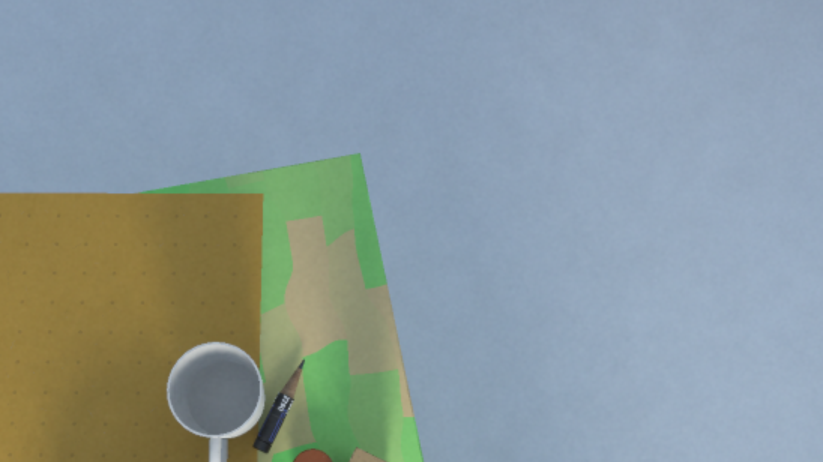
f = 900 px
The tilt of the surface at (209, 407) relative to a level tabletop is 0 degrees.
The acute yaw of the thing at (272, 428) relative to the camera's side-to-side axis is 66 degrees.
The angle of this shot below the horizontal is 73 degrees.
